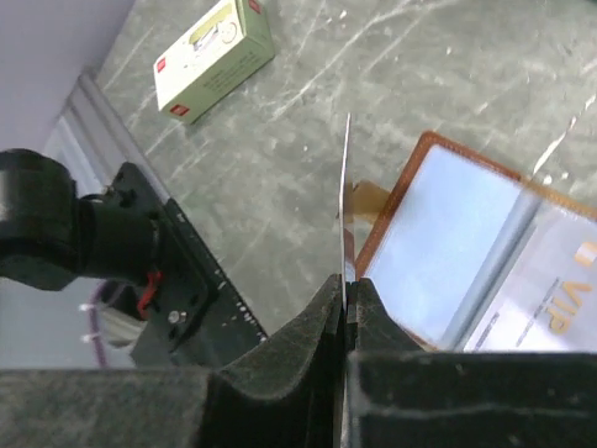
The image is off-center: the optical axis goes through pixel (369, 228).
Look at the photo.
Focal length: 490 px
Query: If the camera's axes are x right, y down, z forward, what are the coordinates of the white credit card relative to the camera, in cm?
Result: (9.6, 2.2, 22.2)
